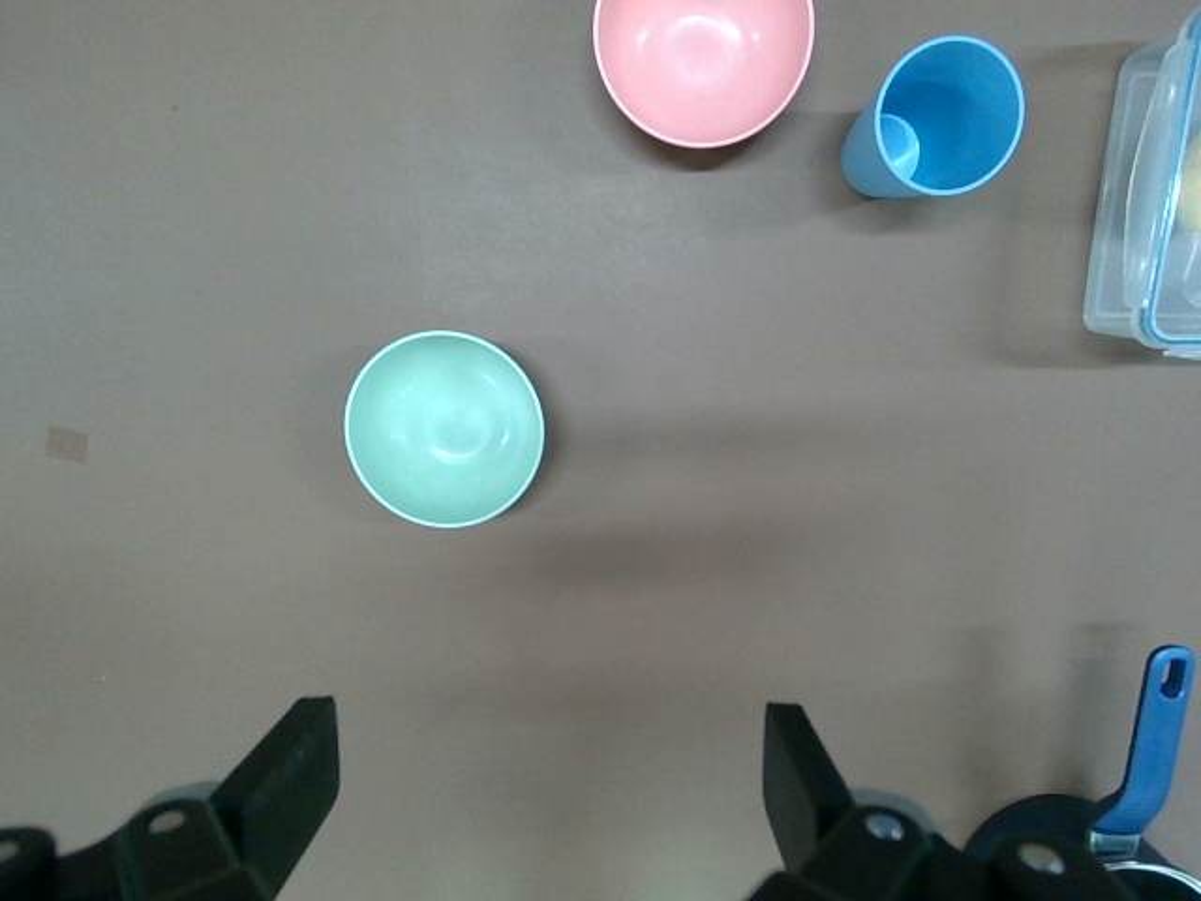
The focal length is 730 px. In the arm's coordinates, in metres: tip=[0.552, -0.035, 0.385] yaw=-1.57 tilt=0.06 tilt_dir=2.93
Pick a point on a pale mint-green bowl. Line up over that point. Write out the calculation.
Pale mint-green bowl: at (443, 413)
Going straight down, the gripper lands at: (591, 445)
Error right in the picture ≈ -0.109 m
Error up in the picture ≈ 0.026 m
Picture right, in the arm's axes = (cos(yaw), sin(yaw)) = (cos(-1.57), sin(-1.57)) = (0.001, -1.000)
Picture up, in the arm's axes = (-sin(yaw), cos(yaw)) = (1.000, 0.001)
Move = error right × picture right + error up × picture up = -0.109 × (0.001, -1.000) + 0.026 × (1.000, 0.001) = (0.026, 0.109) m
Goal = tip + move = (0.552, -0.035) + (0.026, 0.109) = (0.578, 0.074) m
Distance to move = √(0.026² + 0.109²) = 0.112 m
Lined up already (within 0.02 m)? 0.112 ≥ 0.02, so no
